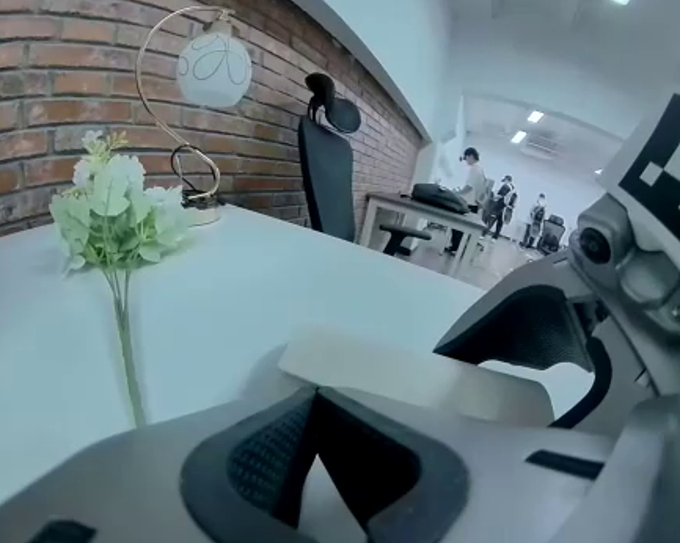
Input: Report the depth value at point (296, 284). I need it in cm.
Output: Looks like 24.8 centimetres.
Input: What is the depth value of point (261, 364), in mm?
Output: Somewhere near 141 millimetres.
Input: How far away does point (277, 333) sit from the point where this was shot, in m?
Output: Somewhere near 0.173 metres.
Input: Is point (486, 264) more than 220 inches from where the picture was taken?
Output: no
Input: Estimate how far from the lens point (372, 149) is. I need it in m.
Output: It's roughly 1.522 metres from the lens.
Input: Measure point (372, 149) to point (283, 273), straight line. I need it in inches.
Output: About 60.7 inches.
